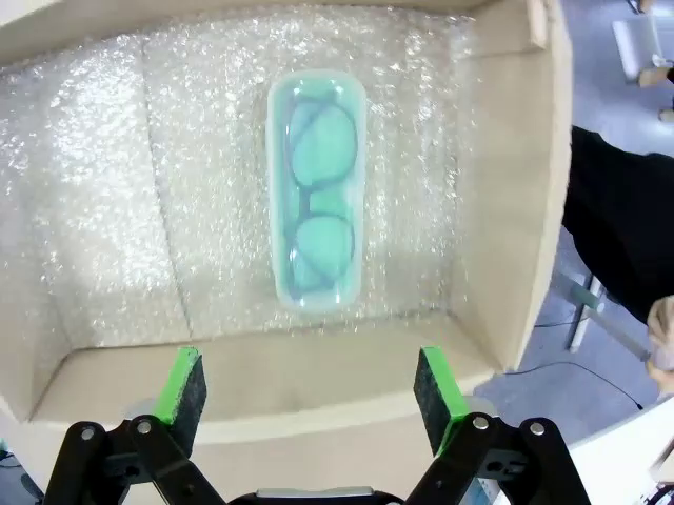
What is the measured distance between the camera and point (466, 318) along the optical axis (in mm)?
288

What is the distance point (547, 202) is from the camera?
0.625ft

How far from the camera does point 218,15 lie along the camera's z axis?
0.642 feet

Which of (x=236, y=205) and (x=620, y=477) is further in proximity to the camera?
(x=620, y=477)

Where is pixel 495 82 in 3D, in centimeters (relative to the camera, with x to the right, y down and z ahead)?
(10.1, -11.4, 21.2)

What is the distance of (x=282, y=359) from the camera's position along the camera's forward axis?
0.900 ft

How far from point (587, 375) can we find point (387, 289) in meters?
2.153

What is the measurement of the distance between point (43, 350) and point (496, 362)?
350 mm

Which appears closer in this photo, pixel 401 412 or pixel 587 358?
pixel 401 412

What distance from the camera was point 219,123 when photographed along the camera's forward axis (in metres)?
0.233

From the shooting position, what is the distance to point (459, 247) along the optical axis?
0.287m

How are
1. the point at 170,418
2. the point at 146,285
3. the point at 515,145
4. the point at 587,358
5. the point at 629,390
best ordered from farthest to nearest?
the point at 629,390 > the point at 587,358 > the point at 146,285 > the point at 515,145 > the point at 170,418

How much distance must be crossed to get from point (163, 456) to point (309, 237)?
7.25 inches

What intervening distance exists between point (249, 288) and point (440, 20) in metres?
0.240

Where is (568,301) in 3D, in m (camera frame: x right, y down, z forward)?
(1.071, 0.191, 1.546)

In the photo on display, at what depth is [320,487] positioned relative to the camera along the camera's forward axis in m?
0.413

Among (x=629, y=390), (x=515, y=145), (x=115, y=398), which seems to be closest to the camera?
(x=515, y=145)

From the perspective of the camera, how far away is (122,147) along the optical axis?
22.8cm

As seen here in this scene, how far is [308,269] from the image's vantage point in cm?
25.9

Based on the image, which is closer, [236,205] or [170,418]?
[170,418]

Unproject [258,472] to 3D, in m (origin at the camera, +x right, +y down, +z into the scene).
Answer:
(-0.091, 0.244, 0.385)

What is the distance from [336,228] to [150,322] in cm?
17.0

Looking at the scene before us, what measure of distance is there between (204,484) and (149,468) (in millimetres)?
15
